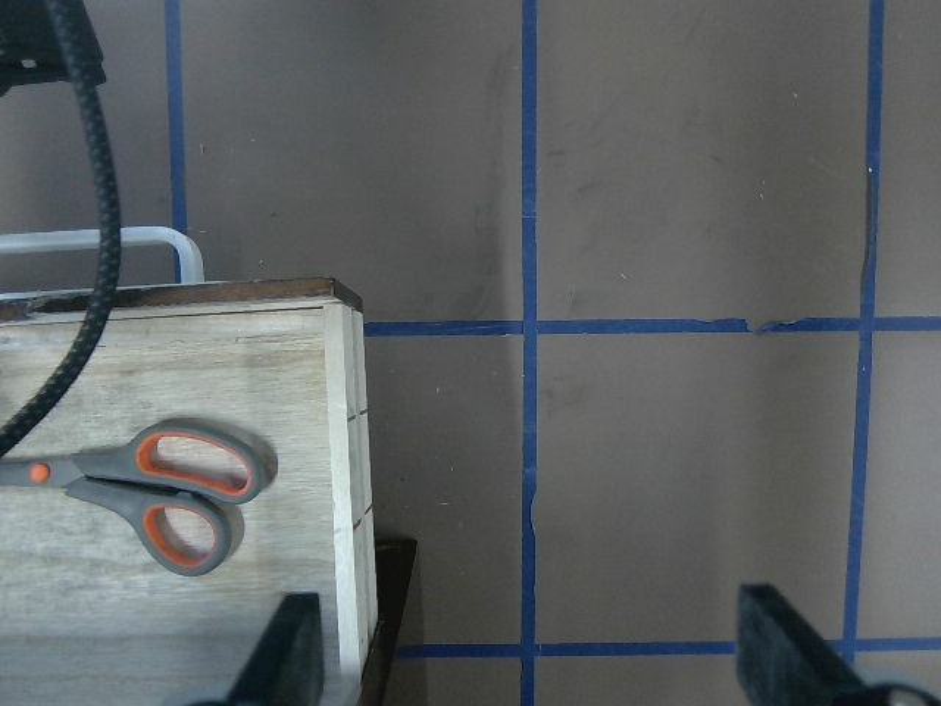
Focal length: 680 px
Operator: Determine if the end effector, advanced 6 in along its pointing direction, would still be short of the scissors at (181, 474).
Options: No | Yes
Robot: Yes
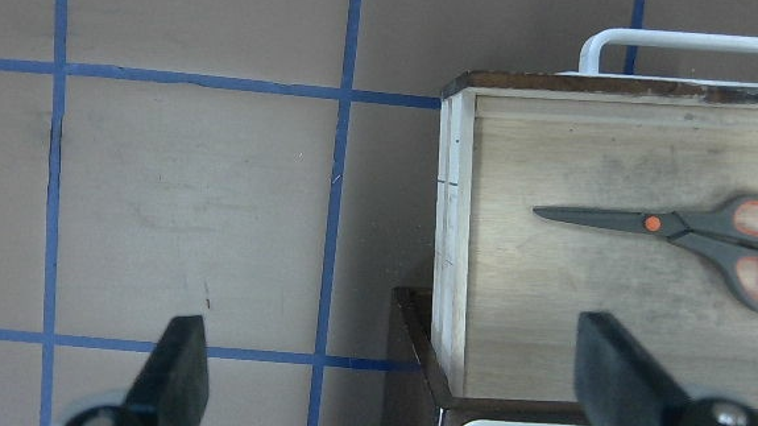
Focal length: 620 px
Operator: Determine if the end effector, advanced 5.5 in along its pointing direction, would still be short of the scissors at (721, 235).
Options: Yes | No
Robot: Yes
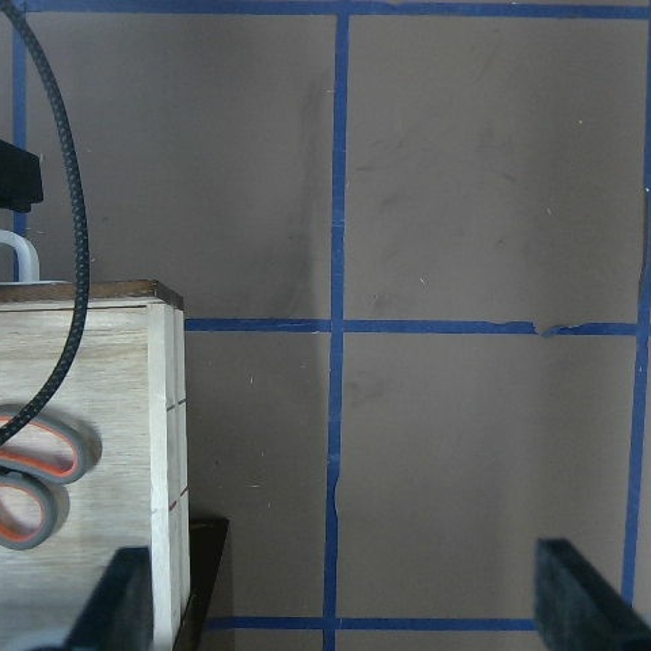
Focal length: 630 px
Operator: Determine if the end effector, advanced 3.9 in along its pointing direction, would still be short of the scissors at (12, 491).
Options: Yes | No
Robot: Yes
